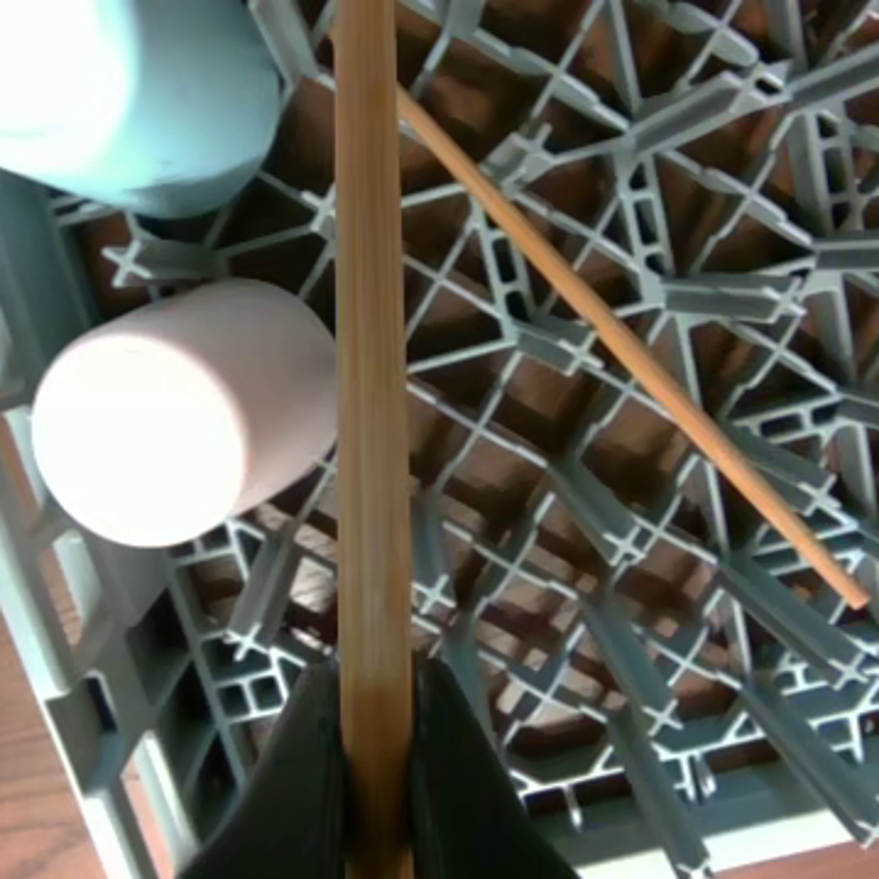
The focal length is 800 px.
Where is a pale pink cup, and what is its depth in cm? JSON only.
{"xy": [187, 395], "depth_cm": 19.0}
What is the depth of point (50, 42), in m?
0.173
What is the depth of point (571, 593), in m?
0.292
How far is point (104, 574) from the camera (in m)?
0.249
